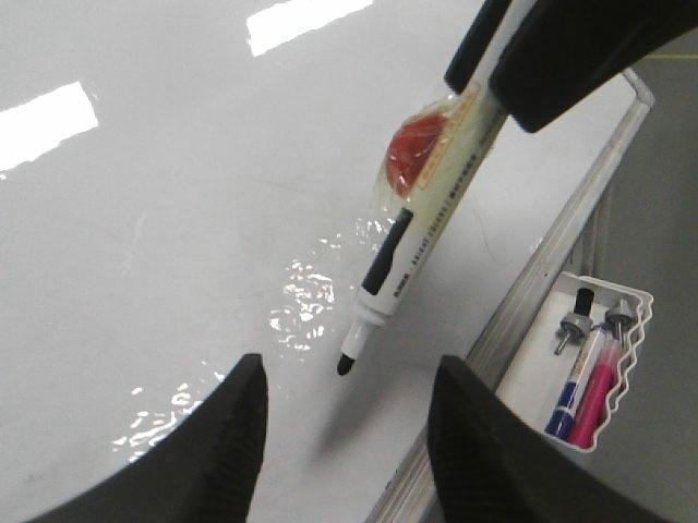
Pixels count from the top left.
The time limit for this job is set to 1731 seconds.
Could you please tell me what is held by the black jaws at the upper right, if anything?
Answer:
They appear to be holding a white marker with a black tip.
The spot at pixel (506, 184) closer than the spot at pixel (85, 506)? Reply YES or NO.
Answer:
NO
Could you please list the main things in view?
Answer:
White glossy surface, markers, small white tray, black gripper parts
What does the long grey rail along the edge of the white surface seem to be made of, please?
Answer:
It seems to be made of metal.
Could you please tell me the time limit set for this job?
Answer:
1731 seconds
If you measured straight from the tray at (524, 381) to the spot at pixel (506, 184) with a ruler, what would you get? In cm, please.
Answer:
20.7 cm
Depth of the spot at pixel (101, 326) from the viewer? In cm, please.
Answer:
18.9 cm
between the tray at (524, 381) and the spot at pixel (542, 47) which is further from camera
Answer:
The tray at (524, 381)
